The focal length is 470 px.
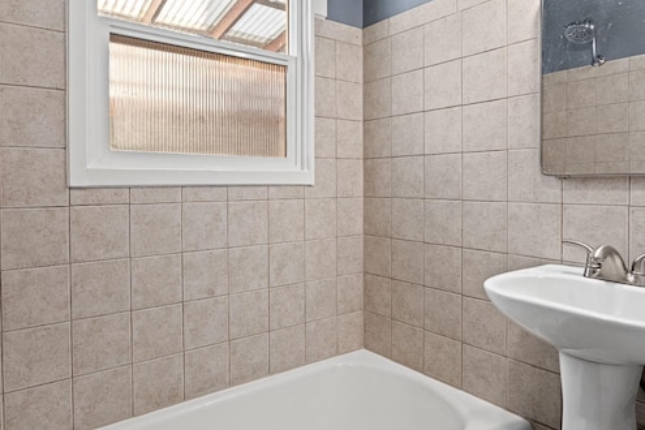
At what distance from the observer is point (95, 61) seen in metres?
1.61

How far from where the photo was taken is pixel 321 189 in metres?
2.17

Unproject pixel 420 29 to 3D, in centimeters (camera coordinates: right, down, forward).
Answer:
(42, -80, 201)

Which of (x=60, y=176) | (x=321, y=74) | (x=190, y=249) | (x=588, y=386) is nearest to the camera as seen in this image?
(x=588, y=386)

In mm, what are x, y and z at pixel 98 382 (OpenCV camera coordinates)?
(-780, 581, 1621)

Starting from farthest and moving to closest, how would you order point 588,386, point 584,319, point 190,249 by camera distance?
point 190,249
point 588,386
point 584,319

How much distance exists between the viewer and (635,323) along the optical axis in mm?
1022

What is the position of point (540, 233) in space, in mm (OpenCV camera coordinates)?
(755, 65, 1644)

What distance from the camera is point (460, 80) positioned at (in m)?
1.86

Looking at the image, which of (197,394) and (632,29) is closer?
(632,29)

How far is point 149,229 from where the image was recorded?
5.56ft

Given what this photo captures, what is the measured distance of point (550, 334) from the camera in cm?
121

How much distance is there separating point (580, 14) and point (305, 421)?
182cm

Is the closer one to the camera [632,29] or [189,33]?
[632,29]

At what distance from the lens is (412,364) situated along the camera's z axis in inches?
83.9

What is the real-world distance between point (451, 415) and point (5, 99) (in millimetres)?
1891

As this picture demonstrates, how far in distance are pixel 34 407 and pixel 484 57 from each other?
78.1 inches

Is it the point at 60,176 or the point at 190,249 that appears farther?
the point at 190,249

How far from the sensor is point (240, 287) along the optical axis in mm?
1932

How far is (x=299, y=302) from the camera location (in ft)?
6.97

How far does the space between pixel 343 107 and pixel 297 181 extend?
452mm

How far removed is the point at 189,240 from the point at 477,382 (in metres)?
1.26

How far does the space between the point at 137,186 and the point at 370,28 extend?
4.40ft
